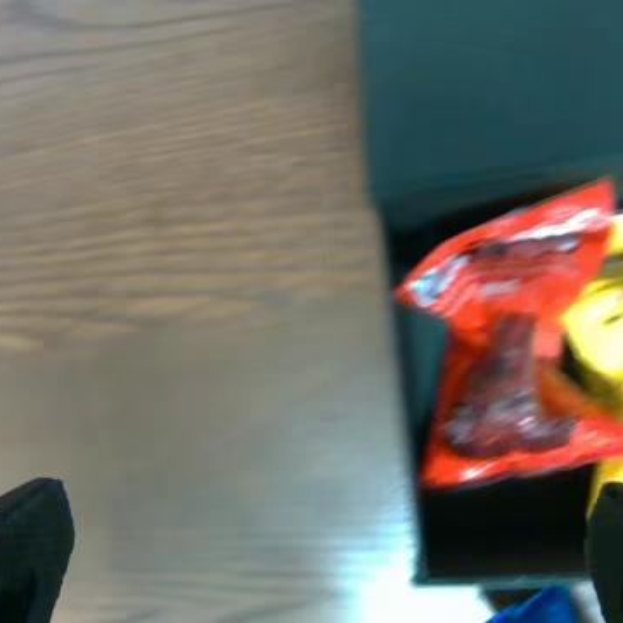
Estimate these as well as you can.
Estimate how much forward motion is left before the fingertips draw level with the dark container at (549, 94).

approximately 8.6in

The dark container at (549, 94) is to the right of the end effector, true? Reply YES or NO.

YES

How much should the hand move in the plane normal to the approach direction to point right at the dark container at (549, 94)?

4.3in right / 1.9in up

